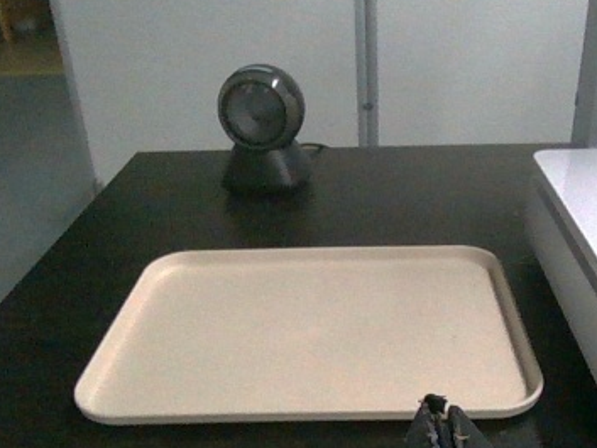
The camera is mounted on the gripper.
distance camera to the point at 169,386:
464 millimetres
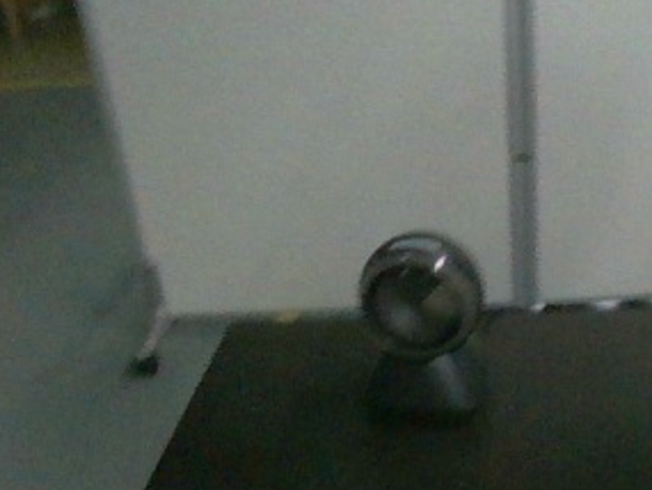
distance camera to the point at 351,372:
750 millimetres
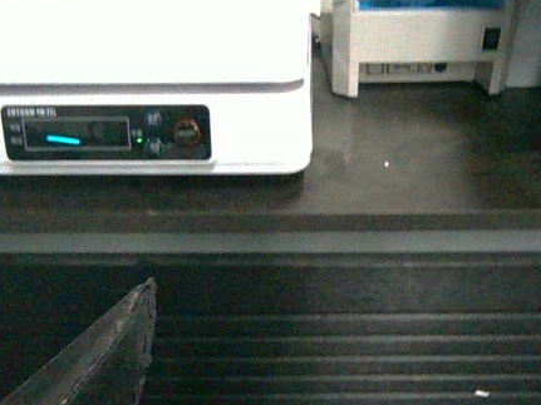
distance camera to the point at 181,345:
384 millimetres
